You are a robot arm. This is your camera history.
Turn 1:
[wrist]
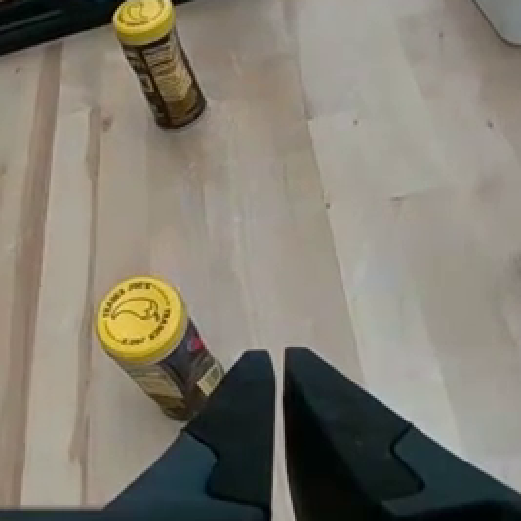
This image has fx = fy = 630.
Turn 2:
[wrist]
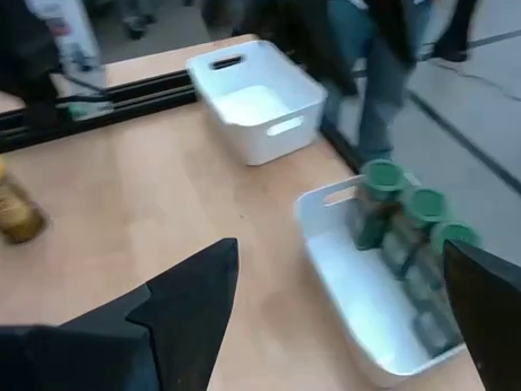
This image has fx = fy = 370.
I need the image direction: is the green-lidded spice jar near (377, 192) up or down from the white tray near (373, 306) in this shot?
up

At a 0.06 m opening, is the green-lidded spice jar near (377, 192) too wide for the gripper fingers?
No.

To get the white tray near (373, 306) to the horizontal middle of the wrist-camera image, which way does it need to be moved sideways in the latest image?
left

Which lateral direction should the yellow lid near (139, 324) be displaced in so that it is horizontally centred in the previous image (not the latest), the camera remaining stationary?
right

